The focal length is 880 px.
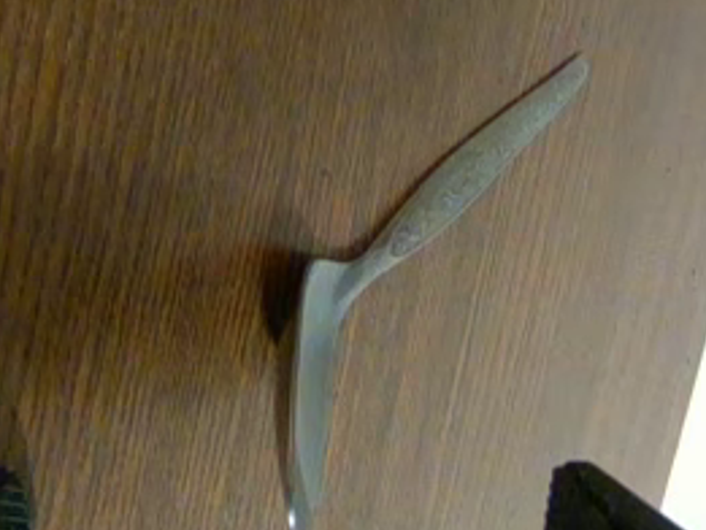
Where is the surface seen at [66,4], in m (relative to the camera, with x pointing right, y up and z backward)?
(-0.029, 0.026, -0.086)

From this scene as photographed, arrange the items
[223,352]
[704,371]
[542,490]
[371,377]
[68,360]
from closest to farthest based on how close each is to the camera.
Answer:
[68,360] < [223,352] < [371,377] < [542,490] < [704,371]

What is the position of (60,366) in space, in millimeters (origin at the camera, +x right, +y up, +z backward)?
(-33, -12, -99)

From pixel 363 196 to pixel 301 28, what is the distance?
0.03 m

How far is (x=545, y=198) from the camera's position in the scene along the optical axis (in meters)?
0.20

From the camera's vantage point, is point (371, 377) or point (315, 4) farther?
point (371, 377)

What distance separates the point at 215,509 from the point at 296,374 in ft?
0.08

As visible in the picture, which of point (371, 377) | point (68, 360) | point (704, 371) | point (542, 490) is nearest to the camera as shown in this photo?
point (68, 360)

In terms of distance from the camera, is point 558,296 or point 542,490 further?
point 542,490

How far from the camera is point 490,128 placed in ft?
0.55

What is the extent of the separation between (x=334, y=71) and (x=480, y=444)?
0.12 m

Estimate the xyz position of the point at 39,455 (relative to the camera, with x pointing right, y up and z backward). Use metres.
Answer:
(-0.036, -0.022, -0.100)

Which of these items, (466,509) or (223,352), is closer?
(223,352)

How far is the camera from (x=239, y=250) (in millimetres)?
119

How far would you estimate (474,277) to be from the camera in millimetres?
183

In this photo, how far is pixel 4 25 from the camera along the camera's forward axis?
3.18 inches

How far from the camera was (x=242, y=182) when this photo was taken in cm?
11.6

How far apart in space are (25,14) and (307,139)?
0.162 feet

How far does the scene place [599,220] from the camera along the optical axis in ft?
0.78

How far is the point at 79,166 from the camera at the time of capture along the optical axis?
93 mm

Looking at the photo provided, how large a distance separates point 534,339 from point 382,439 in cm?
6.6

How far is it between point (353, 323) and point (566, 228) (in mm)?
88

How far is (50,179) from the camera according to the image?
90 mm
